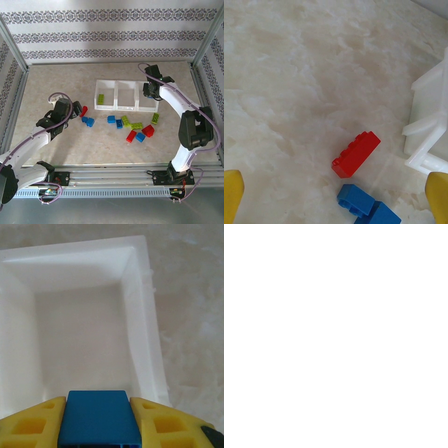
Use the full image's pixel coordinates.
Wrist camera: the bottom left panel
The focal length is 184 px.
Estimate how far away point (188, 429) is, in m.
0.062
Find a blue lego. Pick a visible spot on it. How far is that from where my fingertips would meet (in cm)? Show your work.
Where the fingertips would meet: pixel (95, 407), depth ≈ 9.3 cm
Blue lego: pixel (97, 410), depth ≈ 7.4 cm
Forward = object depth - fingertip depth = 7.4 - 9.3 = -1.9 cm
Right of the fingertips ≈ 0.1 cm
Down from the fingertips ≈ -0.6 cm
Distance = sqrt(forward^2 + right^2 + down^2) = sqrt((-1.9)^2 + 0.1^2 + (-0.6)^2) = 2.0 cm
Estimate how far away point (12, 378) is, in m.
0.138
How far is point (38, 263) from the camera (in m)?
0.144
